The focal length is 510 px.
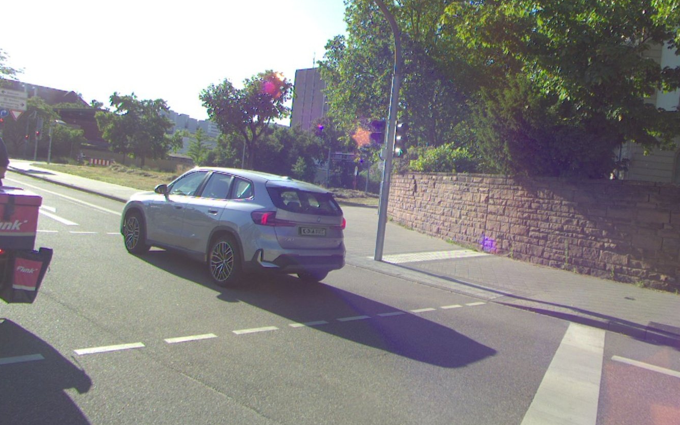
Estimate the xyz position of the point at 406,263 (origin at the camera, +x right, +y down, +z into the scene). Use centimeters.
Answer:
(157, 115, 1174)

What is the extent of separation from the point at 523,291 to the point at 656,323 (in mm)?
2490

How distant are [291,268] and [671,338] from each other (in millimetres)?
5425

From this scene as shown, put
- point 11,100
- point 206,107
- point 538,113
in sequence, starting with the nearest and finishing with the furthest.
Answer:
point 538,113
point 11,100
point 206,107

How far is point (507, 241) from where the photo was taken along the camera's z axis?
14380mm

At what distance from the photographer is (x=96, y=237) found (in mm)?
10724

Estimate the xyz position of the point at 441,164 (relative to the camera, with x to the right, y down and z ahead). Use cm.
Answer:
(400, -182, 1944)

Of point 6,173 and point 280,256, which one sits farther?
point 280,256

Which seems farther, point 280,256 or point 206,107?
point 206,107

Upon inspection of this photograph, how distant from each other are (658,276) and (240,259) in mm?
9202

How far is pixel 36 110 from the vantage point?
2867 inches

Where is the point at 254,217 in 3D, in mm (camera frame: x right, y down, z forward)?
(-1105, 61, 6933)

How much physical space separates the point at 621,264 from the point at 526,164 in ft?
11.3

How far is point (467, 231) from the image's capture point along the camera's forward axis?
16191 millimetres

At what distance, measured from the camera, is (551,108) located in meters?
11.5

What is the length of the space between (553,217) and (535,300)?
4962 mm

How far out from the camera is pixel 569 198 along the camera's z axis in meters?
12.5

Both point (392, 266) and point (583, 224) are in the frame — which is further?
point (583, 224)

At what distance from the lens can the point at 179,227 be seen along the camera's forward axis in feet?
26.6

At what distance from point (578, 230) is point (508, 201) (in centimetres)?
252

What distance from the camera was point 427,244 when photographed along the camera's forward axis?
1559 cm

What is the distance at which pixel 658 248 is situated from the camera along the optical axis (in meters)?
10.6

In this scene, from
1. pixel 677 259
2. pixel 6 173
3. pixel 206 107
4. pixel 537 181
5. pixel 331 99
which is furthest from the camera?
pixel 206 107
